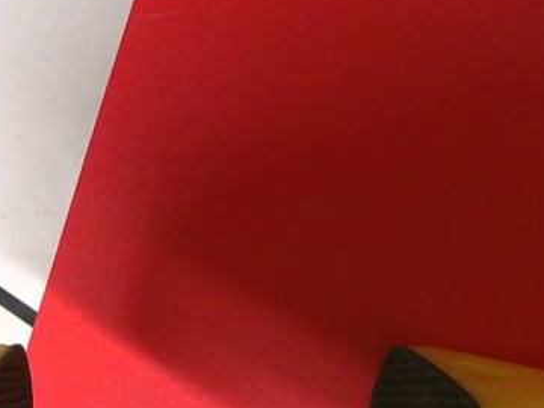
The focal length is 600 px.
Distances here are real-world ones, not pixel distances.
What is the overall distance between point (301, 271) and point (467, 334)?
0.025 metres

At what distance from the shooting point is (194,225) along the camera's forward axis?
0.100 m

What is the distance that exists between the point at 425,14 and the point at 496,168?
23mm

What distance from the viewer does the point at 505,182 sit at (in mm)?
83

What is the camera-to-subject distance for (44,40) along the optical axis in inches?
3.90

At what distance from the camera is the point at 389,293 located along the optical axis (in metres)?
0.093

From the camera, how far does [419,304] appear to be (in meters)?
0.092

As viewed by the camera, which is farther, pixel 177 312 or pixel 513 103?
pixel 177 312

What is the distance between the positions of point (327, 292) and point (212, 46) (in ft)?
0.138

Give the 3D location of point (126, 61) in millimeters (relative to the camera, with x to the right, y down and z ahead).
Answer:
(-24, -24, 95)

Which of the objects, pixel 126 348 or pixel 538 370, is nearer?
pixel 538 370

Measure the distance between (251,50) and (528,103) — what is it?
1.51 inches

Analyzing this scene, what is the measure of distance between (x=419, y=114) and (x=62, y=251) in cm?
6.8

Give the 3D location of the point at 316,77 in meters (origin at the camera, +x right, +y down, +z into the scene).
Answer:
(0.006, -0.018, 0.087)

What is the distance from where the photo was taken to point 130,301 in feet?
0.355

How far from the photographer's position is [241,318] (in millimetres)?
102

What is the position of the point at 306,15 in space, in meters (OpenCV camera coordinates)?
(0.005, -0.027, 0.085)

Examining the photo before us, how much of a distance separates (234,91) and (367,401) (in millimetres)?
53

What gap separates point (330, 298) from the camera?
0.096 metres

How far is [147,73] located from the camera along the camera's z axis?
9.5 centimetres
